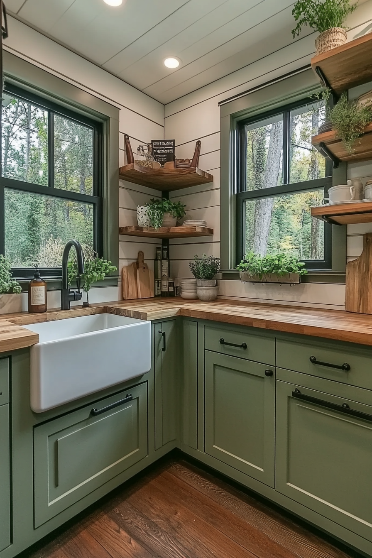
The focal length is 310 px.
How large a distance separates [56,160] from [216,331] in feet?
5.13

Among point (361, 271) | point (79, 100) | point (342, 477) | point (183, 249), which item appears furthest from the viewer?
point (183, 249)

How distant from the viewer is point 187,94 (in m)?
2.63

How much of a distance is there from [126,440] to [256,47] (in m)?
2.57

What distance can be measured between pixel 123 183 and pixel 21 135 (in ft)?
2.47

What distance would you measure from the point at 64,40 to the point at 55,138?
60 centimetres

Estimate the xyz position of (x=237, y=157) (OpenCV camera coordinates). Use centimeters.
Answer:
(40, -95, 242)

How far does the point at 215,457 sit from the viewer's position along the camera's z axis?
1.78 metres

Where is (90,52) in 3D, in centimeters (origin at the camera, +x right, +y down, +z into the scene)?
(-65, -154, 211)

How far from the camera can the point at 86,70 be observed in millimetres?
2178

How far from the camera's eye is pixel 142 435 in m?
1.75

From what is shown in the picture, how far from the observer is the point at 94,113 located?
2.24m

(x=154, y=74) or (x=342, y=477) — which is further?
(x=154, y=74)

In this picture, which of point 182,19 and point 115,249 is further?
point 115,249

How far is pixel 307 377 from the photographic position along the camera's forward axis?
140 centimetres

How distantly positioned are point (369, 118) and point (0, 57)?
5.53 feet

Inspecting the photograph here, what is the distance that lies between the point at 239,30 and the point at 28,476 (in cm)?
263

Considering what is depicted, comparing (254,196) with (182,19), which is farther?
(254,196)

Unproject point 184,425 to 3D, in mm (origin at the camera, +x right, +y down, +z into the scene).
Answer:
(-6, 913, 1934)

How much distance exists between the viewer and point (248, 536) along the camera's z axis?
1427 millimetres

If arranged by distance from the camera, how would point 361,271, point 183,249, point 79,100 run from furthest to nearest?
point 183,249
point 79,100
point 361,271

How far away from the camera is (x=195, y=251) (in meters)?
2.62

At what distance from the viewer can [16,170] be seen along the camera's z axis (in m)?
1.91
